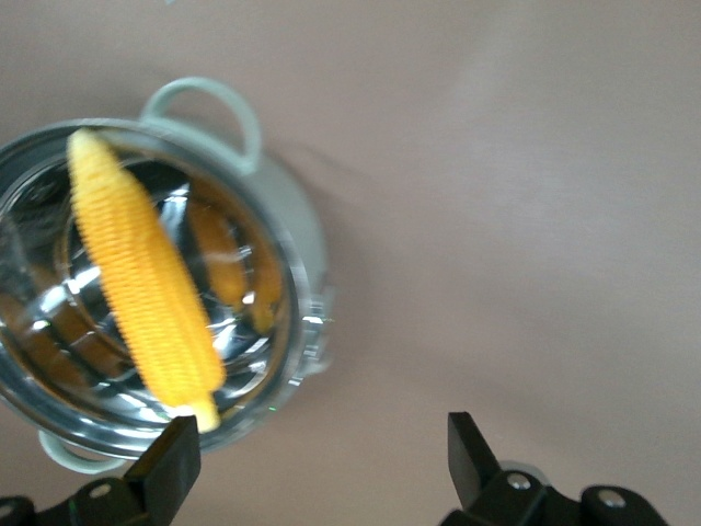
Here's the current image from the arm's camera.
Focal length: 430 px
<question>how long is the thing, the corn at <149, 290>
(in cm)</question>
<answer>I'd say 21.4 cm.</answer>
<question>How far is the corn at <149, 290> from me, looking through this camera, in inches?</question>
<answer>Maybe 10.6 in.</answer>
